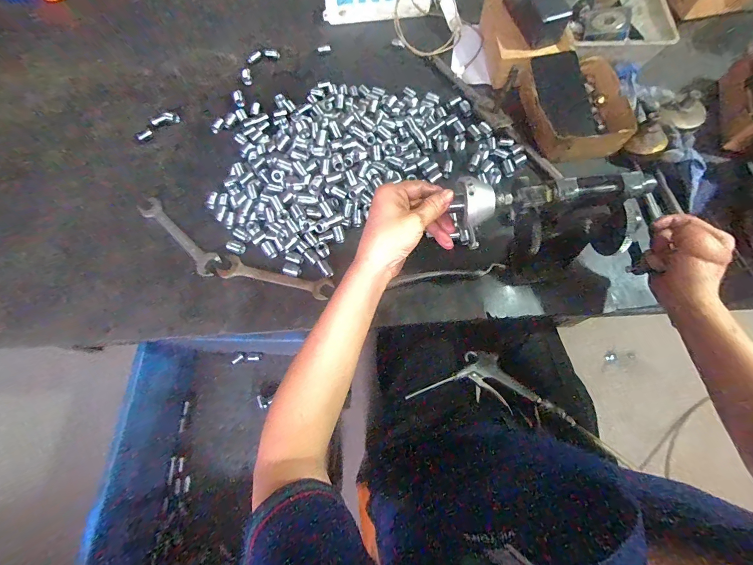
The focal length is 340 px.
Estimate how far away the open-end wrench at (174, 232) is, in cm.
54.1
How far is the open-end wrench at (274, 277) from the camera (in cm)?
51.2
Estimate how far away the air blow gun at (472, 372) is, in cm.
56.1
